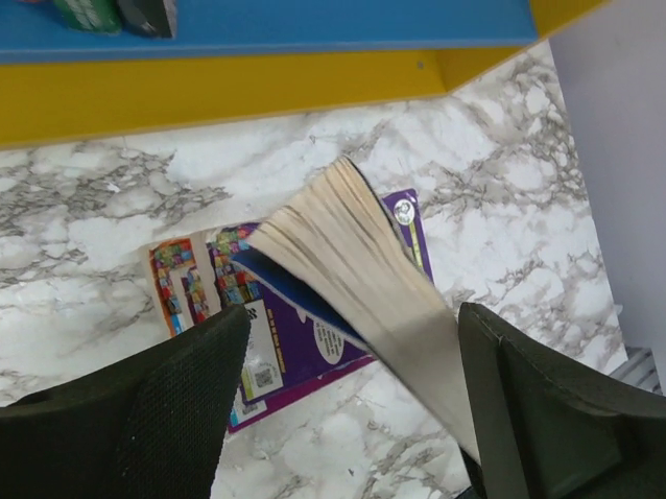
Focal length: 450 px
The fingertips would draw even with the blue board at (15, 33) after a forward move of 0.131 m.
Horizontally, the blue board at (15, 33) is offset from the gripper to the left.
